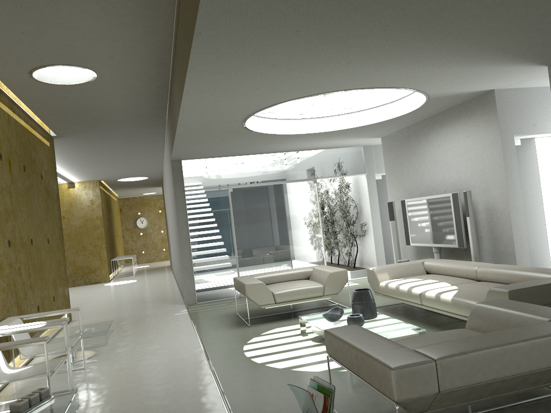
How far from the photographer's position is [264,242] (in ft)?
30.3

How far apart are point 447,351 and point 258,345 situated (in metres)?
3.14

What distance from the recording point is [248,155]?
30.4ft

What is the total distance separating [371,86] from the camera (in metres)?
5.21

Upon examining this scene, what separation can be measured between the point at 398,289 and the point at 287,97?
2.63 m

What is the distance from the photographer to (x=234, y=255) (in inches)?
359

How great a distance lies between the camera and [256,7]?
297cm

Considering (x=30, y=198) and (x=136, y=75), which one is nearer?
(x=136, y=75)

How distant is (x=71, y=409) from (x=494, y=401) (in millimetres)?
2846

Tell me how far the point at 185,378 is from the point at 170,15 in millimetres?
3323

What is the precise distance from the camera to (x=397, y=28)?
3588 millimetres

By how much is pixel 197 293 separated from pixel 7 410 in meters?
5.70

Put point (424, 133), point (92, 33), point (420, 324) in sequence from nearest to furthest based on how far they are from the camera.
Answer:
point (92, 33) < point (420, 324) < point (424, 133)

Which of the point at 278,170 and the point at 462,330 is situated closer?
the point at 462,330

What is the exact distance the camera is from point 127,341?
632 cm

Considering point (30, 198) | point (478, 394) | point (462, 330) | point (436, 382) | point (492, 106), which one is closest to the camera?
point (436, 382)

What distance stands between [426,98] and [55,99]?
4862 mm

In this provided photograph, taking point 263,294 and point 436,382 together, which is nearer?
point 436,382

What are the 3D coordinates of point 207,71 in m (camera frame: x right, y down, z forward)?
(-0.58, -1.16, 4.09)

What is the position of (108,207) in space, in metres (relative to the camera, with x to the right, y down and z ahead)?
(-6.21, 0.05, 17.79)

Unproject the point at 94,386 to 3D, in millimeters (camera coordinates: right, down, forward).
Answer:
(-1710, 1705, 4507)

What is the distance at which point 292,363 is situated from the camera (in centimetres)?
454

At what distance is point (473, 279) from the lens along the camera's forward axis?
219 inches
